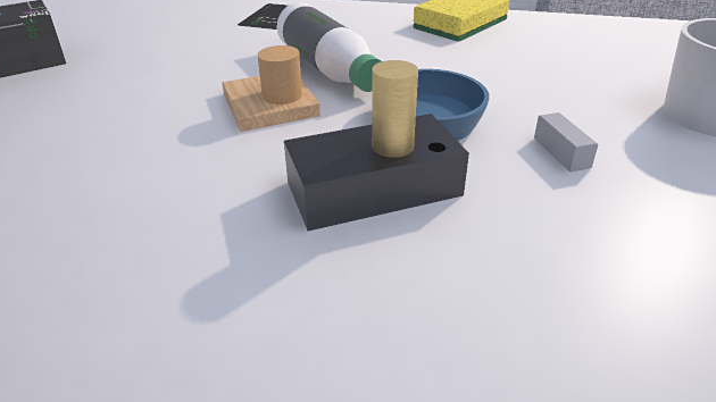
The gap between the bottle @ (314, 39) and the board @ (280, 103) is 2 cm.
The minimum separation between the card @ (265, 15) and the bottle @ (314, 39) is 6 cm.
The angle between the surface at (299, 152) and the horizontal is 0°.
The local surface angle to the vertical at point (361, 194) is 0°.
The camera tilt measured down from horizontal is 38°.
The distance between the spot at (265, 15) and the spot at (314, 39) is 20 cm.
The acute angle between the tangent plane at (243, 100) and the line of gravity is 90°.
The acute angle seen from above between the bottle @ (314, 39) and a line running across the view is 60°.
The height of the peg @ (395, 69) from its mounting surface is 5 cm.
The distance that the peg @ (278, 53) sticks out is 4 cm.
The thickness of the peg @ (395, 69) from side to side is 3 cm.
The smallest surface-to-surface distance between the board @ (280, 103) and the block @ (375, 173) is 8 cm.
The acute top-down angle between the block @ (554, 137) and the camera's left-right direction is 75°.
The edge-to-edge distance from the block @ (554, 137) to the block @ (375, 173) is 8 cm.
